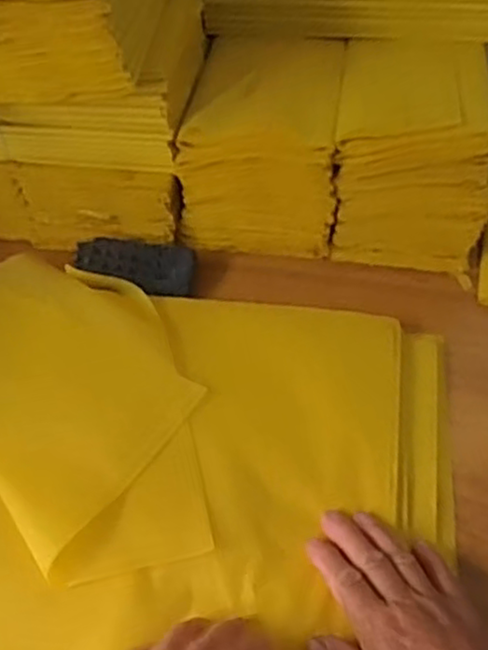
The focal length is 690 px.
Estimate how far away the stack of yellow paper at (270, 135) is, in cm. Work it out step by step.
Edges: (259, 40), (259, 254)
Real span ≈ 19.9 cm
Apparent span = 254 − 40 = 214 px
Depth = focal length × real span / apparent span = 690 × 19.9 / 214 = 64.2 cm
